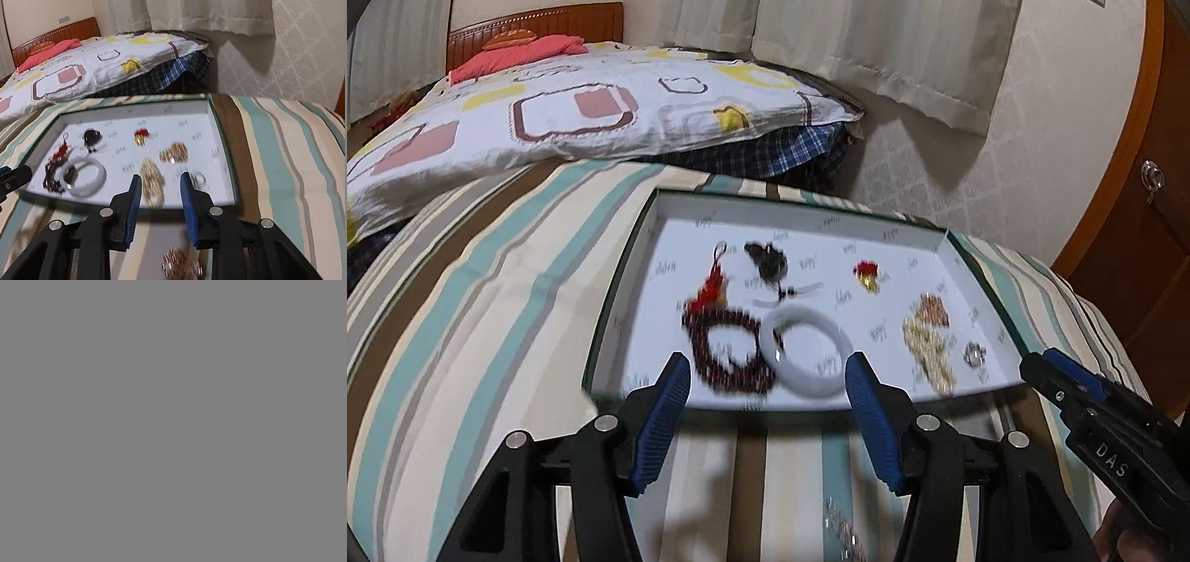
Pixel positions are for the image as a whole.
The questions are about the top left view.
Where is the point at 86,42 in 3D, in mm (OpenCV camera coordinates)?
(-1129, -1305, 1813)

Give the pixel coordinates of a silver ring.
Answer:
(200,178)

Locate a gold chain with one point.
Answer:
[152,184]

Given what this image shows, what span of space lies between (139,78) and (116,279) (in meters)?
0.76

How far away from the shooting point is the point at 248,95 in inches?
32.28

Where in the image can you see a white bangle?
[83, 192]

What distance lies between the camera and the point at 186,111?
0.32m

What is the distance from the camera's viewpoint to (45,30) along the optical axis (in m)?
1.60

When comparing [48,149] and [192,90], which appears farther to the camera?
[192,90]

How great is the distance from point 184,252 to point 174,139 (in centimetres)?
17.5

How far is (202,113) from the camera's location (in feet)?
1.06

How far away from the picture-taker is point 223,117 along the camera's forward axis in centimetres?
30.6

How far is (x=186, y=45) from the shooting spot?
0.79 m

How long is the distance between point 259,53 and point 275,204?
72.1 centimetres

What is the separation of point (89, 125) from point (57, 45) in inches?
82.57

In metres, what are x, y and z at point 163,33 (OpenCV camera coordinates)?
(-0.046, -0.716, 0.990)

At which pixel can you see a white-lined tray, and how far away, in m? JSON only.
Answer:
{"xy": [165, 119], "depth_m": 0.321}

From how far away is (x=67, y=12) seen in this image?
1667 millimetres

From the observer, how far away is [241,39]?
67.3 centimetres

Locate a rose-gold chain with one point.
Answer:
(174, 153)

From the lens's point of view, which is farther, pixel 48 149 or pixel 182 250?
pixel 48 149

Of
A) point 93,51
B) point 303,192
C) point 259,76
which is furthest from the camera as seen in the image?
point 93,51

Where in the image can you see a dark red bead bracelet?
(52, 178)
